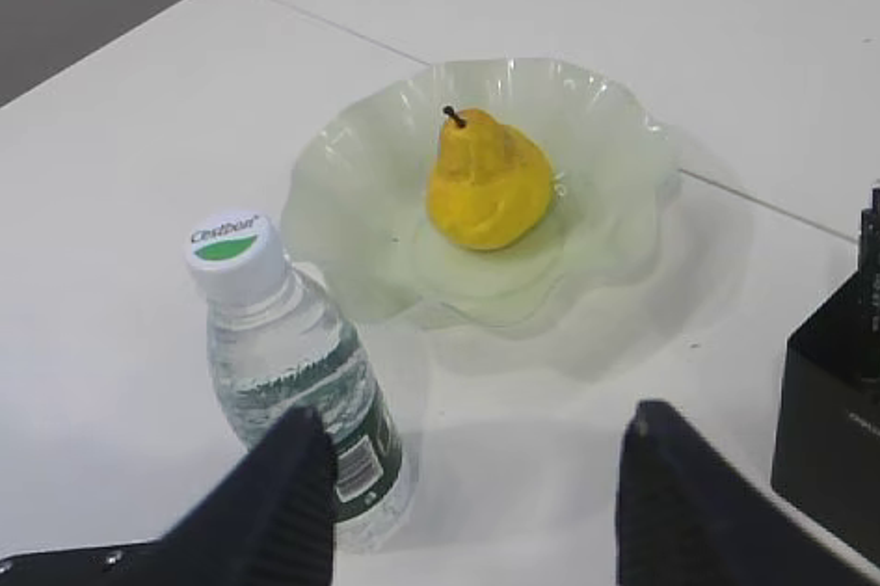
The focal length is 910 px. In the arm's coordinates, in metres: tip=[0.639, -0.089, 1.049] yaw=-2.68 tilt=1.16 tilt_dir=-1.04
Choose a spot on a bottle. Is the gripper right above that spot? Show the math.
Bottle: pixel (294, 367)
Spot straight below the gripper: below the image
Error right in the image ≈ -0.087 m
Error up in the image ≈ 0.128 m
Image right, in the arm's axes = (cos(yaw), sin(yaw)) = (cos(-2.68), sin(-2.68)) = (-0.895, -0.445)
Image up, in the arm's axes = (-sin(yaw), cos(yaw)) = (0.445, -0.895)
Move = error right * image right + error up * image up = -0.087 * (-0.895, -0.445) + 0.128 * (0.445, -0.895) = (0.135, -0.076) m
New position = tip + move = (0.639, -0.089) + (0.135, -0.076) = (0.774, -0.165) m
Distance to move = sqrt(0.135^2 + (-0.076)^2) = 0.155 m
Lined up (within 0.02 m)? 0.155 >= 0.02, so no
